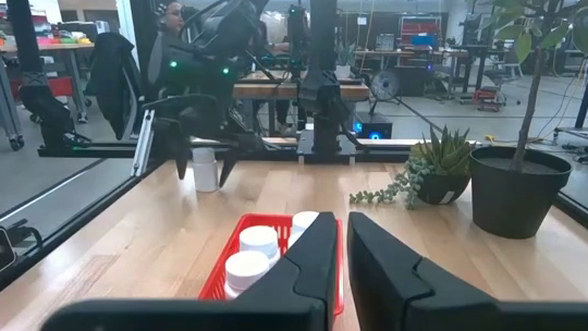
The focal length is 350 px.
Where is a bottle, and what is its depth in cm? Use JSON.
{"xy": [204, 164], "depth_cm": 58.3}
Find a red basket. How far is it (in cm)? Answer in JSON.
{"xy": [281, 222], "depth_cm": 39.9}
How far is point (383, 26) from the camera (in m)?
4.004
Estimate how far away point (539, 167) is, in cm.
47.3
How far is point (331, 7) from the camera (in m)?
0.655
